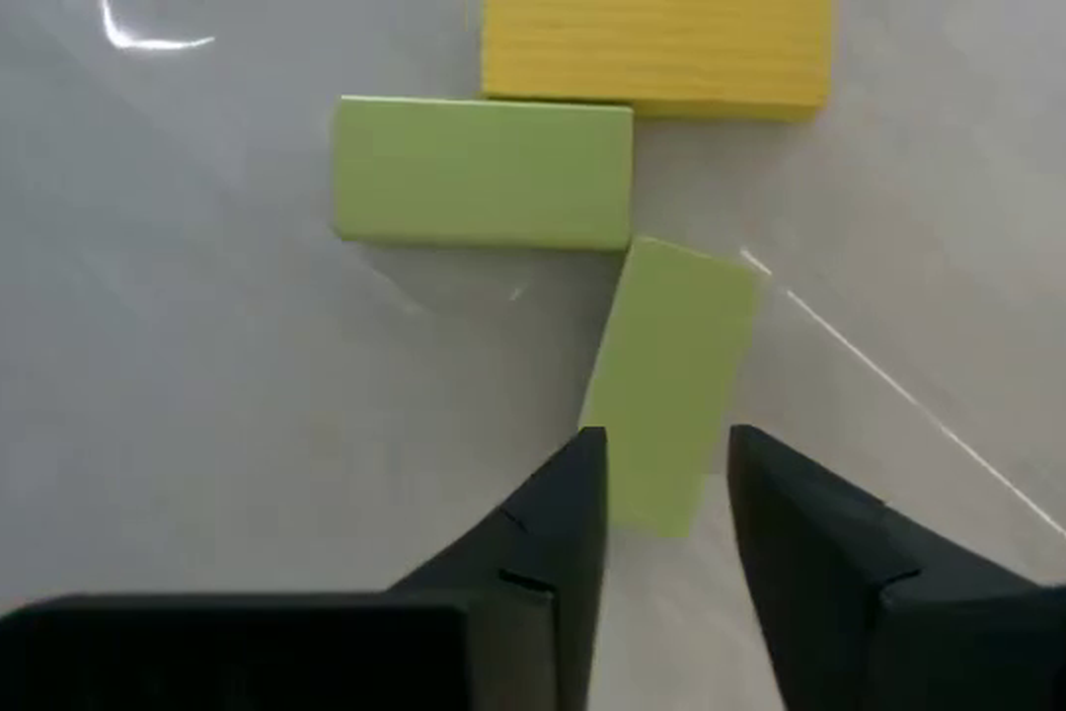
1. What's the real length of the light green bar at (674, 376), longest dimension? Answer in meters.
Approximately 0.057 m.
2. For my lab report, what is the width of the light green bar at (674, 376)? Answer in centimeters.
It measures about 2.8 cm.
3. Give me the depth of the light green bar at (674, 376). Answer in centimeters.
I'd say 13.1 cm.
